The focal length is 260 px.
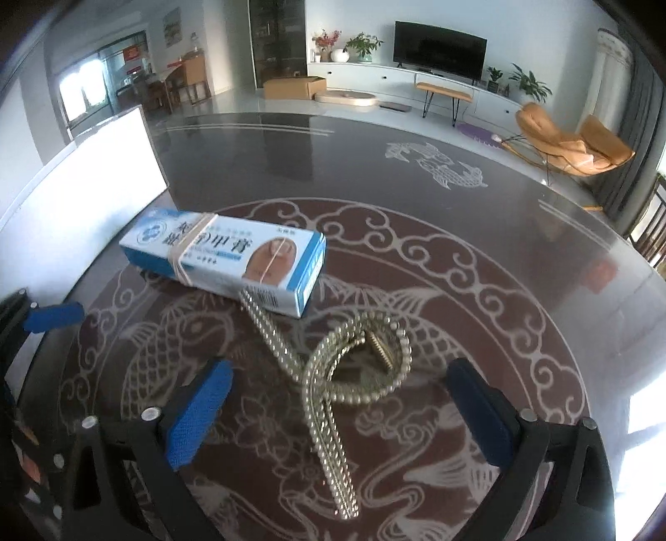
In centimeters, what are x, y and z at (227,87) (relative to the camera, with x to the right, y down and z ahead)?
(-167.4, -303.5, 275.9)

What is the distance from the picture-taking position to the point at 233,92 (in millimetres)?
2709

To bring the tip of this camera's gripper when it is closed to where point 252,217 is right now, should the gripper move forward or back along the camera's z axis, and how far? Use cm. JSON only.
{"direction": "forward", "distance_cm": 5.4}

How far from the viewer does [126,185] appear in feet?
0.563

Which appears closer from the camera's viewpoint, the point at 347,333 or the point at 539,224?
the point at 347,333

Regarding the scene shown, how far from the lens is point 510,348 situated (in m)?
0.120

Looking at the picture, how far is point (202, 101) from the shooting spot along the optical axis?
2.653 meters

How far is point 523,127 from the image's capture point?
1076mm

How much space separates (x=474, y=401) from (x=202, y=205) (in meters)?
0.237

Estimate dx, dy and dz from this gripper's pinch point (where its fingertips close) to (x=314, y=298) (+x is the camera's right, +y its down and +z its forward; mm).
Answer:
(-14, -30, 12)

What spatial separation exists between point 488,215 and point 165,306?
0.841ft

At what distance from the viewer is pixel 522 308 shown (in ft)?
0.443

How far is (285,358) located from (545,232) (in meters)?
0.248

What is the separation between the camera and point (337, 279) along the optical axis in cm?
14.9

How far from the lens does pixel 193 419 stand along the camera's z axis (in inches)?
2.79

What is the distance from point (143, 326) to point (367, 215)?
0.174 metres

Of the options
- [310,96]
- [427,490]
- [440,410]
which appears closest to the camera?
[427,490]

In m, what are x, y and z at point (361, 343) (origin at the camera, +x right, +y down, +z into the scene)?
(0.012, 0.028, 0.121)

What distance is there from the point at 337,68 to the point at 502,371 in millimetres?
2939

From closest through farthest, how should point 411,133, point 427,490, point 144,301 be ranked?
point 427,490 < point 144,301 < point 411,133

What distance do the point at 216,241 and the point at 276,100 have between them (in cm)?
284.7

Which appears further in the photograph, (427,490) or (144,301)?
(144,301)

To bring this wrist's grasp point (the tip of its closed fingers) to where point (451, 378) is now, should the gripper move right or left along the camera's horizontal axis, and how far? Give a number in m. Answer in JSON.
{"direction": "right", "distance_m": 0.051}

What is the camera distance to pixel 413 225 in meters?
0.177

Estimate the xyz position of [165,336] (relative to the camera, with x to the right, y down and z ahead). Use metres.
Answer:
(-0.101, 0.030, 0.125)

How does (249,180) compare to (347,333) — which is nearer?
(347,333)

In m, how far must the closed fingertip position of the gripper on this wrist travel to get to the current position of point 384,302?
0.039
